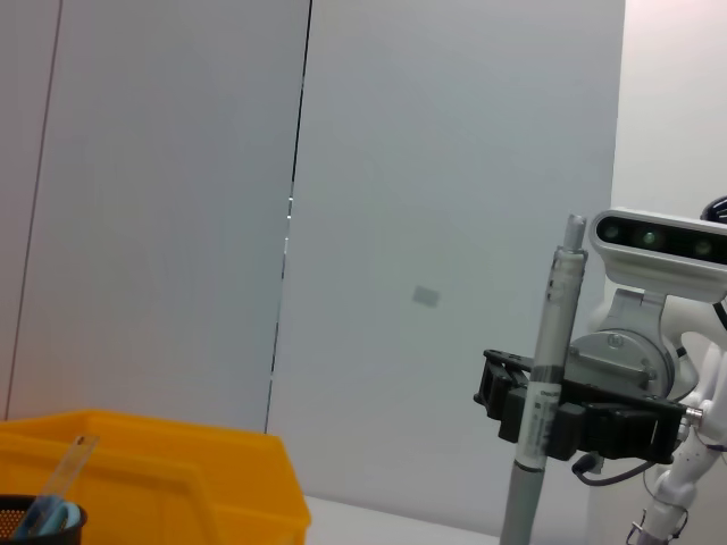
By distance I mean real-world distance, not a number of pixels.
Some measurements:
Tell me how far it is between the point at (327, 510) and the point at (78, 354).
That's roughly 372 mm.
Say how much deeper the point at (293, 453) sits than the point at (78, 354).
About 295 mm further away.
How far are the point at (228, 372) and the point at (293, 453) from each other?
152 mm
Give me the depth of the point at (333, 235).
Maybe 915 mm.
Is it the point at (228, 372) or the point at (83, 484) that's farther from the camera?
That's the point at (228, 372).
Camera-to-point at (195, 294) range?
The depth is 765 mm.
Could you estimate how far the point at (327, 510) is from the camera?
835 mm from the camera.
